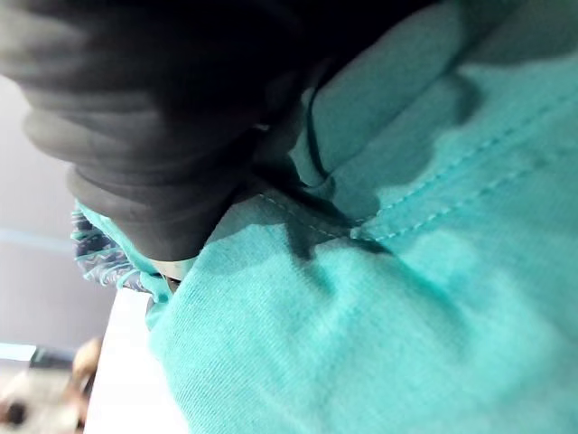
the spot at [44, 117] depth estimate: 5 cm
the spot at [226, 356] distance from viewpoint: 7 cm
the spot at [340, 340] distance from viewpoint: 6 cm
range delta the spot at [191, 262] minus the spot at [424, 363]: 3 cm
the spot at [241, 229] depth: 7 cm
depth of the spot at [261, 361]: 6 cm
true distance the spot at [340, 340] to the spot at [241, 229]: 4 cm
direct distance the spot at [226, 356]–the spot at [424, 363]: 4 cm
